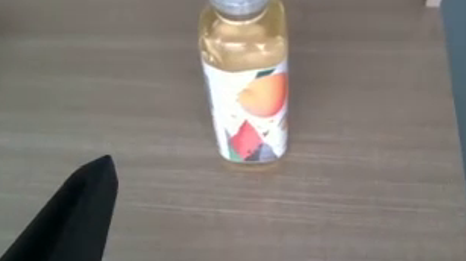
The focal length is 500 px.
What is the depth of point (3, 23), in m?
0.565
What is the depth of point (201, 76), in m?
0.506
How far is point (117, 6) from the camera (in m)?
0.571
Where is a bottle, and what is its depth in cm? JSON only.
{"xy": [243, 29], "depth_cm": 32.2}
